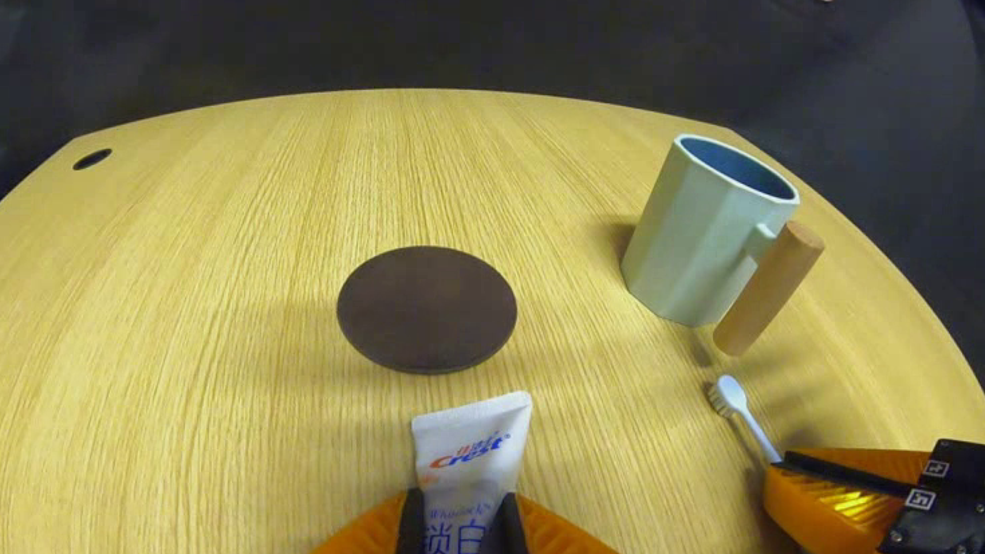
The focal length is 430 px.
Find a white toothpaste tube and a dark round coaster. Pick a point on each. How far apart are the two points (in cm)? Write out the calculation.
White toothpaste tube: at (468, 440), depth ≈ 15.7 cm
Dark round coaster: at (426, 306), depth ≈ 25.1 cm
Gap in the image plane ≈ 6.5 cm
Depth gap = 25.1 - 15.7 = 9.4 cm
Distance = sqrt(gap in the image plane^2 + depth gap^2) = sqrt(6.5^2 + 9.4^2) = 11.4 cm
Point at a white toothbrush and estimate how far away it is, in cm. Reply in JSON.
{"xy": [731, 393], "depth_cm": 20.8}
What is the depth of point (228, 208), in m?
0.321
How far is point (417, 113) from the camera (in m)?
0.502
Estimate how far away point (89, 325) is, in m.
0.218
